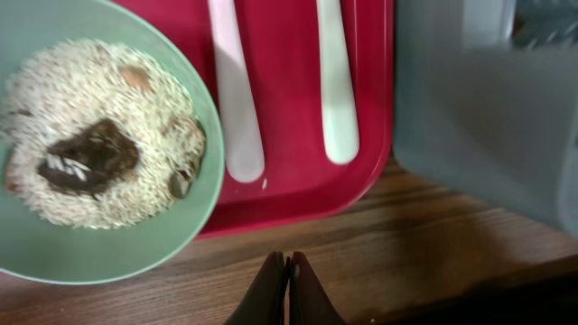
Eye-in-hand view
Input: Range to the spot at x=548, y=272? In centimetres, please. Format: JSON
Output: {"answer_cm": 25.6}
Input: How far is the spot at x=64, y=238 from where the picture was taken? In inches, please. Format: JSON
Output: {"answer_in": 5.7}
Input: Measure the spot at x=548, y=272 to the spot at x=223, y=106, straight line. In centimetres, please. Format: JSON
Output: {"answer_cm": 30.9}
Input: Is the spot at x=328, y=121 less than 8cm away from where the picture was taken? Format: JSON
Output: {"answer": false}
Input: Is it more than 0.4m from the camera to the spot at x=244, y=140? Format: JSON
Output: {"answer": false}
